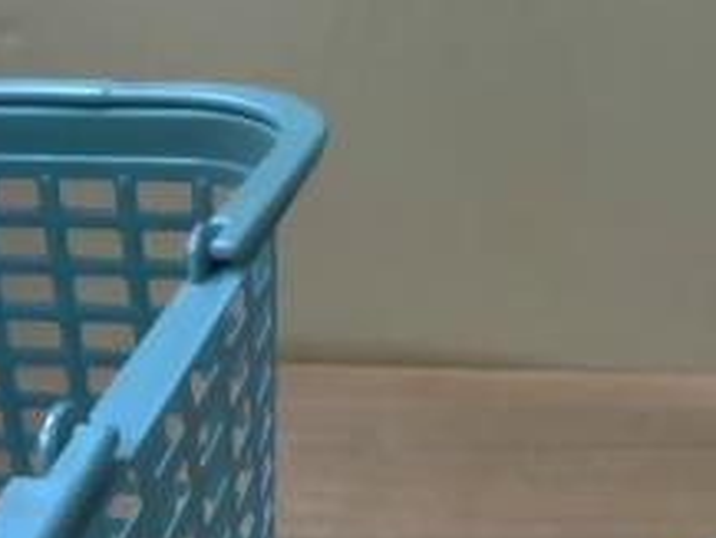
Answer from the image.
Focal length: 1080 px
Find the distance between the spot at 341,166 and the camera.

74.9 centimeters

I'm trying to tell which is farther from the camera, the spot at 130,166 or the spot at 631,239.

the spot at 631,239

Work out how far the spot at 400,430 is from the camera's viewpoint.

72.0 centimeters

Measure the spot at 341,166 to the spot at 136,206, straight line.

28.1 centimeters

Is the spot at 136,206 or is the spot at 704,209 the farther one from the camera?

the spot at 704,209

